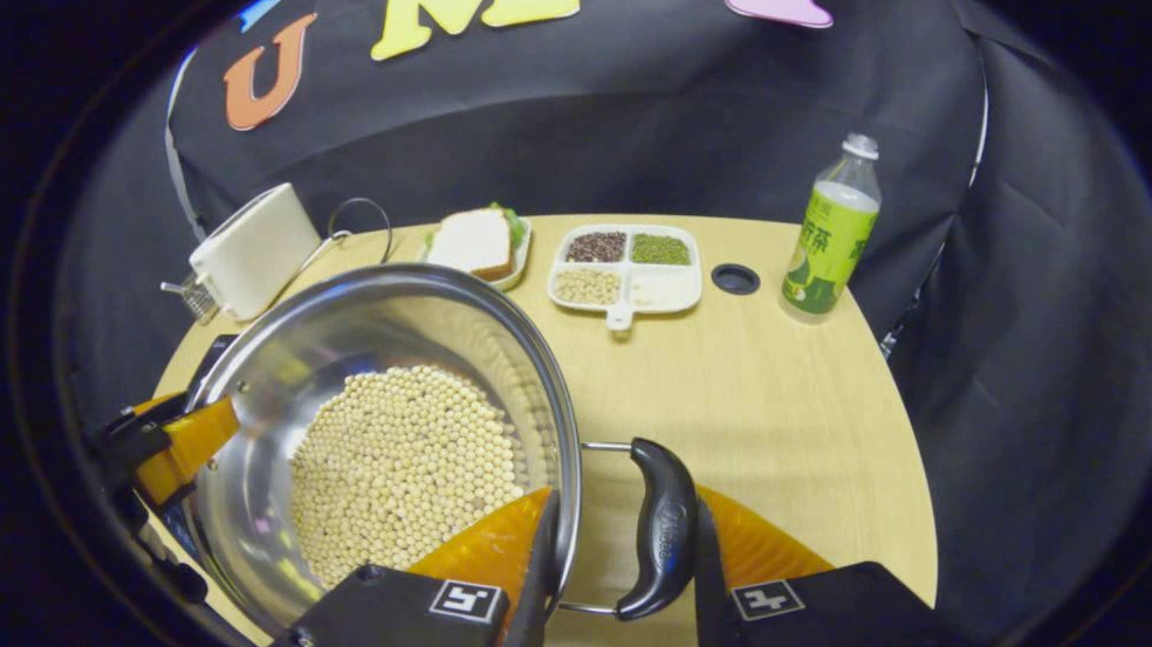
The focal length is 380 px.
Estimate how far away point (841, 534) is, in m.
0.212
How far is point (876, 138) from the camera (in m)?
0.438
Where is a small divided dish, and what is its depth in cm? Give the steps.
Location: (655, 287)
Endpoints: (548, 277), (701, 277)
Span in the image = 701 − 548 = 153 px
True span ≈ 16.7 cm
Distance from the camera = focal length × true span / span in the image = 380 × 16.7 / 153 = 41.5 cm
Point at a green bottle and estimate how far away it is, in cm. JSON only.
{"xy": [848, 193], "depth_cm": 24.2}
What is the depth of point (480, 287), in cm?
18.0
